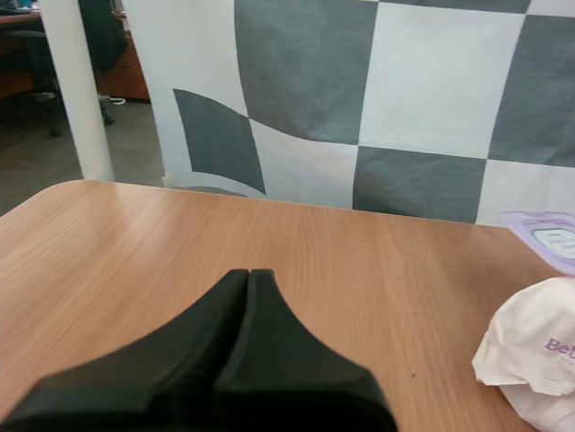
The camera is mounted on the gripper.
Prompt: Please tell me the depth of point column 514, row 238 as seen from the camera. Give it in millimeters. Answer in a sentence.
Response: The camera sees point column 514, row 238 at a depth of 413 mm.

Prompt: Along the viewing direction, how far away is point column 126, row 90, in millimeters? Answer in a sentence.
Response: From the lens, point column 126, row 90 is about 3023 mm away.

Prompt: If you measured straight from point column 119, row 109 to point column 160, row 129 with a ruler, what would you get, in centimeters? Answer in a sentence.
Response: The distance from point column 119, row 109 to point column 160, row 129 is 299.0 cm.

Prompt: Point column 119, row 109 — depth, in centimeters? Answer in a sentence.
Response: The distance from the camera to point column 119, row 109 is 308.2 cm.

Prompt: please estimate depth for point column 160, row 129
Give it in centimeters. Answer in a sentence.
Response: In camera coordinates, point column 160, row 129 has a depth of 49.5 cm.

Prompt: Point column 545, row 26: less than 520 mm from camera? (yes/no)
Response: Yes

